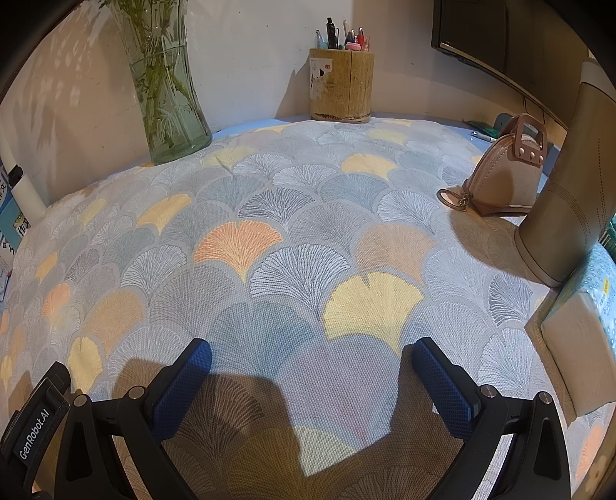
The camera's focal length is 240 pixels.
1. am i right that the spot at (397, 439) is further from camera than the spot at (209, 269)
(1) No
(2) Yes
1
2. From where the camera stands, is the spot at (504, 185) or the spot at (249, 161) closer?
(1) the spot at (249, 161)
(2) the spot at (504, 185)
2
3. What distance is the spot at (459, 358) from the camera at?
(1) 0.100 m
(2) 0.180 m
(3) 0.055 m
1
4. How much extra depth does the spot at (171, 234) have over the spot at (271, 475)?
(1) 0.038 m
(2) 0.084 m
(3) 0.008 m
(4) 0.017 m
2
